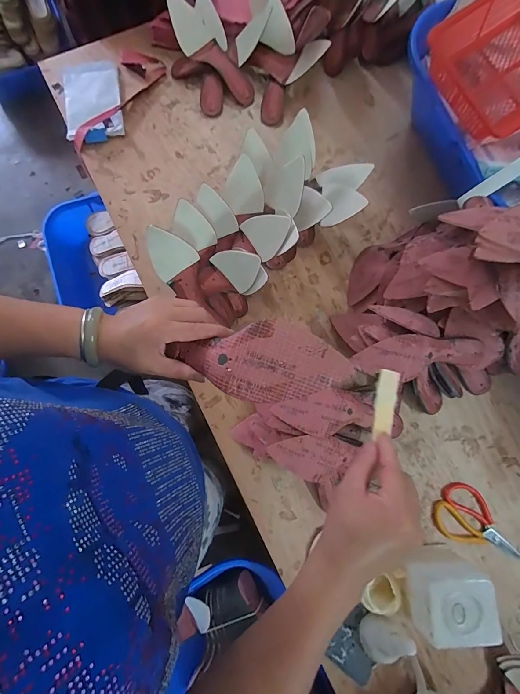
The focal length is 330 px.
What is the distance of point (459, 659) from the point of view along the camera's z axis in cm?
62.1

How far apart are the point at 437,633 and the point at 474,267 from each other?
593 mm

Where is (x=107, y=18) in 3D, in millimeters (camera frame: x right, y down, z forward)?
(-413, -879, 893)

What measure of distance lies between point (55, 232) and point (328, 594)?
1.672 meters

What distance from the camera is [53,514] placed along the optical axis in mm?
186

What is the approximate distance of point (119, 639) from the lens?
172 millimetres

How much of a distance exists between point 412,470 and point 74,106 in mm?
1132

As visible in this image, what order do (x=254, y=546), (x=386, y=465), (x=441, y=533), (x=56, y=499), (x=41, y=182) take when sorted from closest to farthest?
(x=56, y=499) → (x=386, y=465) → (x=441, y=533) → (x=254, y=546) → (x=41, y=182)

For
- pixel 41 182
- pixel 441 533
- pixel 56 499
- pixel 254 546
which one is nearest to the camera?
pixel 56 499

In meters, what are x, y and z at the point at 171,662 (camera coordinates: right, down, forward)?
(-0.065, 0.227, 0.228)

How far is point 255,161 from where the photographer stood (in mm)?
661

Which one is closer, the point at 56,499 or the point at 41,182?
the point at 56,499

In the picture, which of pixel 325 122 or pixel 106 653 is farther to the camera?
pixel 325 122

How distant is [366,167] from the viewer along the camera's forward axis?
728mm

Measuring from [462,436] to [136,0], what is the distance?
130.9cm

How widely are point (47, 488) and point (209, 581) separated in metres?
0.815

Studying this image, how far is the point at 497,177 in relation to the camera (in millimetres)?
621

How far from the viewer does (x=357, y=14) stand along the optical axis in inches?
31.87

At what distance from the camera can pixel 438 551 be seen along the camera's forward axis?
0.651 m

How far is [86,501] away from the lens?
0.689 ft

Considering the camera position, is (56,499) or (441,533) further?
(441,533)

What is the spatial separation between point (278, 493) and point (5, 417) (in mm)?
575

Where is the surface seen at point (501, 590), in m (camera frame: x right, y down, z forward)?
(0.472, 0.482, 0.663)
